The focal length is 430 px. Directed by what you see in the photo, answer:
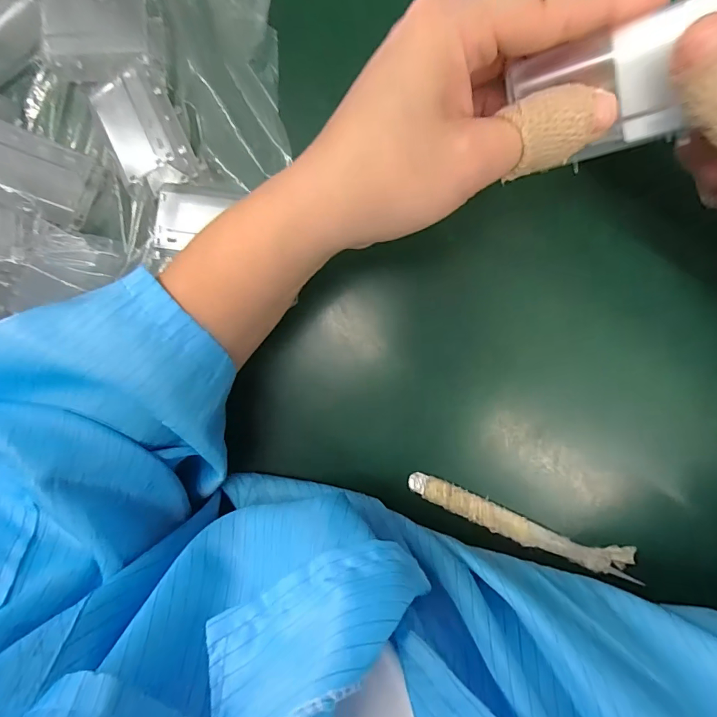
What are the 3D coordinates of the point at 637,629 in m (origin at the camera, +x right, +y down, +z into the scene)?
(0.119, 0.115, 0.183)

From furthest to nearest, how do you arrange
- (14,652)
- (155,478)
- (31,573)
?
(155,478) → (31,573) → (14,652)

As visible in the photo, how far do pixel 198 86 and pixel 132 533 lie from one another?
0.747 feet

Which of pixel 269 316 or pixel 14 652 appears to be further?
pixel 269 316

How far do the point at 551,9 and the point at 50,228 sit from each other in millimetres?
241

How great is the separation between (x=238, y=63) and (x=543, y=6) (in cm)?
16.0

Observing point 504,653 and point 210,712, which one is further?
point 504,653

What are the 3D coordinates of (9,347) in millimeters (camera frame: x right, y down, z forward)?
(-140, -5, 172)

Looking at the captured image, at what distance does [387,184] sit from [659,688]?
0.210 m

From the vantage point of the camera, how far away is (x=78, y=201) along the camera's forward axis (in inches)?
9.39

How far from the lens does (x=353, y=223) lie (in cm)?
15.3

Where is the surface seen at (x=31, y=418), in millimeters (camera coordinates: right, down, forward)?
(-133, 25, 175)

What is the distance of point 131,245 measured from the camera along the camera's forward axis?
0.246 meters

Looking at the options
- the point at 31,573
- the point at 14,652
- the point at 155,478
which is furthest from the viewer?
the point at 155,478

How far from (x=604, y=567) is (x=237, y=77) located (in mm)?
326

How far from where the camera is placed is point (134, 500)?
188 millimetres

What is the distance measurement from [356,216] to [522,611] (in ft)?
0.566

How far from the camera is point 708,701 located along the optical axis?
15.8 cm

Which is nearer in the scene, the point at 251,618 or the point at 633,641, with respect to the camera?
the point at 251,618

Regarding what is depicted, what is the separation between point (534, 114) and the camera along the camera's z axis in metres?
0.142

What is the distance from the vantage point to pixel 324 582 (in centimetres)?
14.5

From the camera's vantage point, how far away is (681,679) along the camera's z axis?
16.5cm

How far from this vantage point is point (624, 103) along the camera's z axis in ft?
0.495
